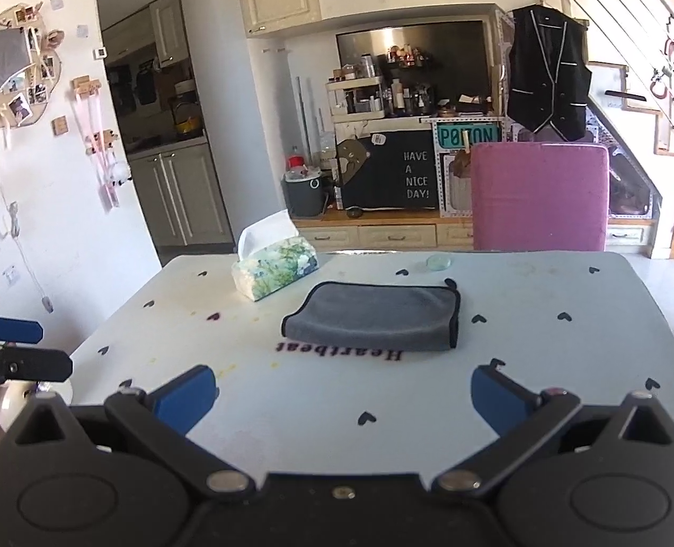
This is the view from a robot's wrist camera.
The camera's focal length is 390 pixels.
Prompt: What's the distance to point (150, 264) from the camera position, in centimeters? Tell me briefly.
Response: Along the camera's viewing axis, point (150, 264) is 154.6 centimeters out.

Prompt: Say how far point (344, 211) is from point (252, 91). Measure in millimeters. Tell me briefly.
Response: The real-world distance between point (344, 211) and point (252, 91) is approximately 978 millimeters.

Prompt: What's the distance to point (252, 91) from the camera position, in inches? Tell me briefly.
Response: In this image, the depth of point (252, 91) is roughly 85.5 inches.

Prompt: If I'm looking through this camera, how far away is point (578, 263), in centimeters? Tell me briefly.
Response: Point (578, 263) is at a depth of 73.9 centimeters.

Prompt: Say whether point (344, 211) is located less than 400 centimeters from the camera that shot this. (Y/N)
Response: Y

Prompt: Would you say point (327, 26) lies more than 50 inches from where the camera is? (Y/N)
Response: Y

